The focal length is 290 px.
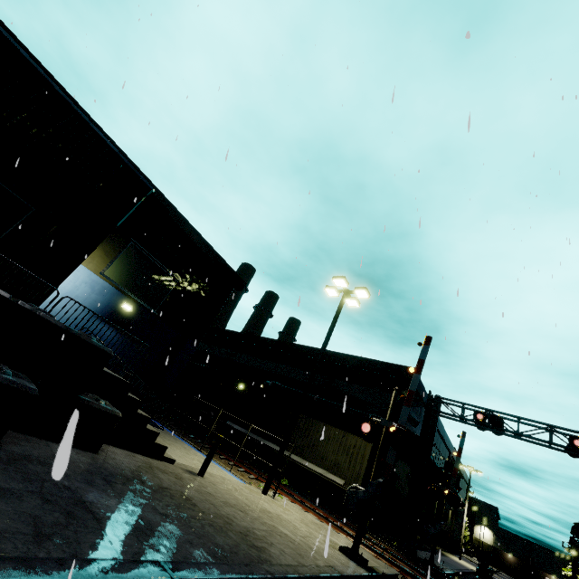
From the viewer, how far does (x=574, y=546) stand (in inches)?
2655

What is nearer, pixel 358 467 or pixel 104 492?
pixel 104 492

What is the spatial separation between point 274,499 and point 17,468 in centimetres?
978

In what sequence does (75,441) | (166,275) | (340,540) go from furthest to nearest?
1. (166,275)
2. (340,540)
3. (75,441)

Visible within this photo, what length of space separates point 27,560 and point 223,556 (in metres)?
2.88

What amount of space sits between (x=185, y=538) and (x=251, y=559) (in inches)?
50.6

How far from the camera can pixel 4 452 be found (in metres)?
4.08

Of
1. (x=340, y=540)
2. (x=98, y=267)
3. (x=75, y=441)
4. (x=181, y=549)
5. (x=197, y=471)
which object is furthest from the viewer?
(x=98, y=267)

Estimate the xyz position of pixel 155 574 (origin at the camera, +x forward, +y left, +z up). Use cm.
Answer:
(312, 145, -307)

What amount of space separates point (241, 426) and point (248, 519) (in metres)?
15.6

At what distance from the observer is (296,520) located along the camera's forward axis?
9.51 m

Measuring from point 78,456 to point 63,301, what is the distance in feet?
38.9

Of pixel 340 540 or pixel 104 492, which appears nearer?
pixel 104 492

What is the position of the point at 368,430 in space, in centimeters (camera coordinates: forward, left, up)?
(1012, -277, -492)

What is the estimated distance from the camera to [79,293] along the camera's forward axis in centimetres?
1484

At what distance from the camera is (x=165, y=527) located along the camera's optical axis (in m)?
4.34

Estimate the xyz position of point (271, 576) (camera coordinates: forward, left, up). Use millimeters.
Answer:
(4531, 276, -4496)

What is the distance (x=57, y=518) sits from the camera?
3248mm

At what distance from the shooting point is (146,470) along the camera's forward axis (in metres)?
6.56

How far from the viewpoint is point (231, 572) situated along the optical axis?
13.1ft

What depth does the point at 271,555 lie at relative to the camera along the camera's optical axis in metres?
5.42

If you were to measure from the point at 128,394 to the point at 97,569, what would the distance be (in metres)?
5.28

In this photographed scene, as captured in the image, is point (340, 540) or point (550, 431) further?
point (550, 431)
